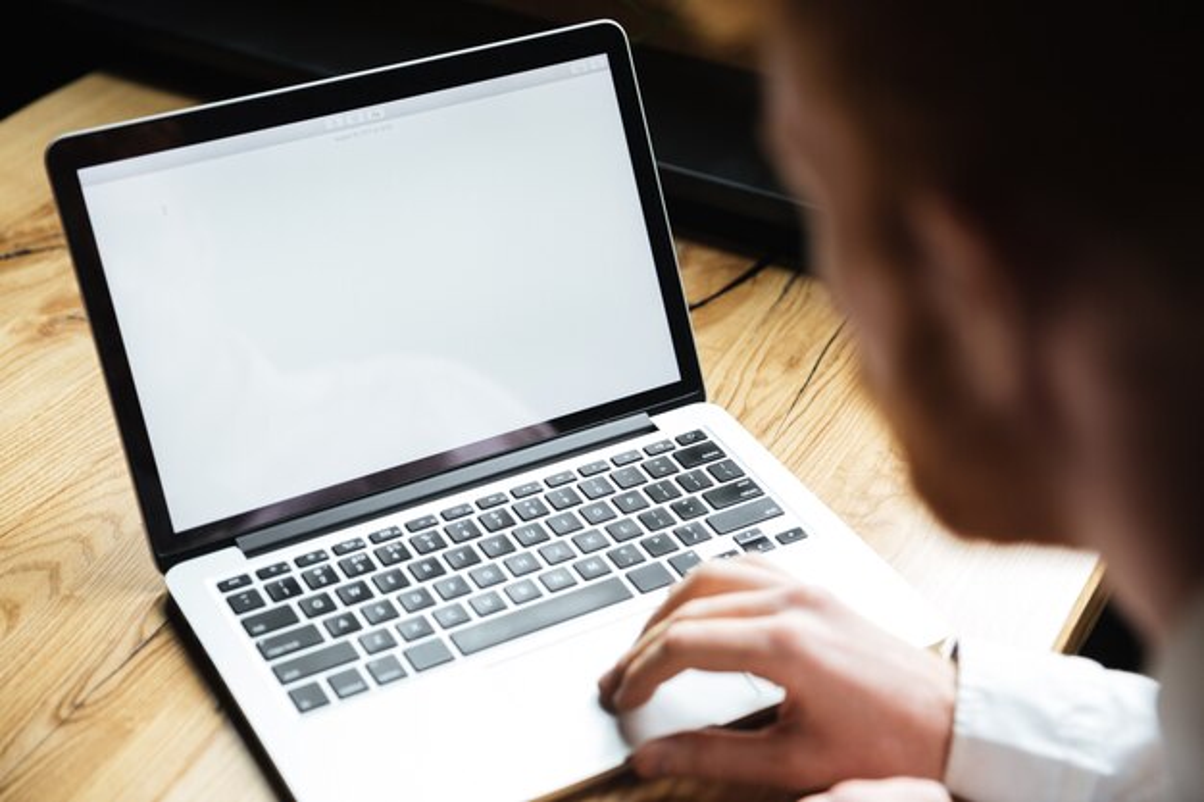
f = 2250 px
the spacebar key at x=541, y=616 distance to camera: 110.4 centimetres.
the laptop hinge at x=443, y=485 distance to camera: 117.6 centimetres.
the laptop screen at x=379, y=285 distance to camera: 117.4 centimetres.
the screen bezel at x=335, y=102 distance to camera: 116.7 centimetres.
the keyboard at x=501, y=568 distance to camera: 112.9 centimetres.
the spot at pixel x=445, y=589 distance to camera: 111.4 centimetres.
